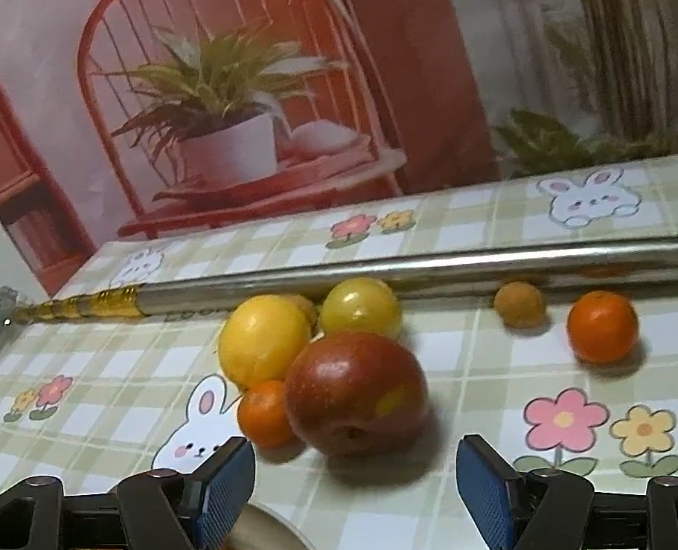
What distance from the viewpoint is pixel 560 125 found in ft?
2.19

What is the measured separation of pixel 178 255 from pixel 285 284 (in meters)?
0.25

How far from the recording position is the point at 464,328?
352 millimetres

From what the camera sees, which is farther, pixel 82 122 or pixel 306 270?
pixel 82 122

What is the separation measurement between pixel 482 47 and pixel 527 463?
21.37 inches

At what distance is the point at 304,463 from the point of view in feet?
1.02

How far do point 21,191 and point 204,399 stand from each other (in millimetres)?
770

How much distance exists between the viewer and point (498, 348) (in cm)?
32.5

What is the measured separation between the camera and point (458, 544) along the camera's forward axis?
0.23 m

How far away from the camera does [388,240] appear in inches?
19.16

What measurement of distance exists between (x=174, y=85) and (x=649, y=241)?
2.191ft

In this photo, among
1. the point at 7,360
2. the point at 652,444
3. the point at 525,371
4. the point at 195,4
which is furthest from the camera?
the point at 195,4

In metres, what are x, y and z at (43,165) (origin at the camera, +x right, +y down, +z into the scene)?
(-0.522, -0.202, 0.876)

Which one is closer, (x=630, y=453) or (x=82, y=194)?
(x=630, y=453)

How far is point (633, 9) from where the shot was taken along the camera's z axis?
0.55 meters

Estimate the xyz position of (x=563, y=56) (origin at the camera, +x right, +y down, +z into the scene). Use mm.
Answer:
(273, -274, 612)

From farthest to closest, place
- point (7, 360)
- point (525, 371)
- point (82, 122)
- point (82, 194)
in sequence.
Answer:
point (82, 194), point (82, 122), point (7, 360), point (525, 371)

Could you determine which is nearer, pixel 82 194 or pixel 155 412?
pixel 155 412

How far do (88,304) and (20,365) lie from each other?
0.402ft

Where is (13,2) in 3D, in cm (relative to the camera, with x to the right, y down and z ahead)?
(-51.5, -44.1, 69.7)

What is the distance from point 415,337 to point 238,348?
11.5 centimetres

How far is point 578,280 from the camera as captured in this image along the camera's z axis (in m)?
0.33

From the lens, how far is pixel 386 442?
0.905 feet
